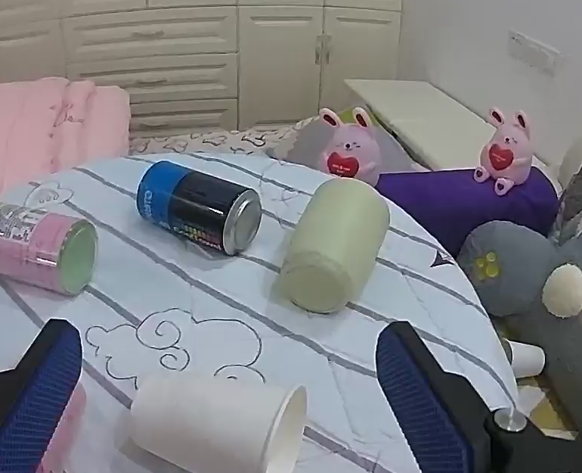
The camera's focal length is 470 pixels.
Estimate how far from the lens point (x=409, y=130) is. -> 139.2 cm
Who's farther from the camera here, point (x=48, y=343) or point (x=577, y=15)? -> point (x=577, y=15)
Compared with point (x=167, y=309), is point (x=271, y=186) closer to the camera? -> no
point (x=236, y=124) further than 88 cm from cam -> yes
